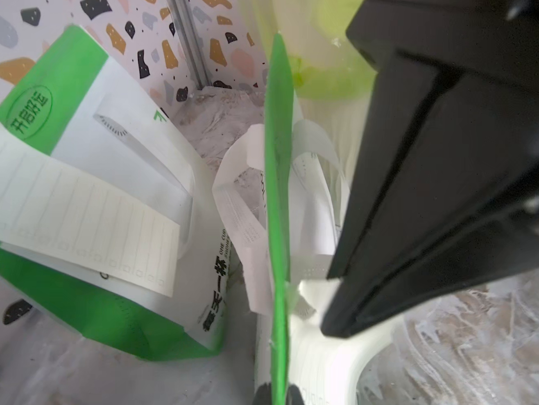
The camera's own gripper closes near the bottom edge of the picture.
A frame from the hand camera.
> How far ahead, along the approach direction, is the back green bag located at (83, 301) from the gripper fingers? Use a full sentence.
The axial distance from the jaws to the back green bag located at (83, 301) is 0.109 m.
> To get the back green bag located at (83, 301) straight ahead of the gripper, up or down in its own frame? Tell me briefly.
The gripper should go down.
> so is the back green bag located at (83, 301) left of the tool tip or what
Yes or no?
yes
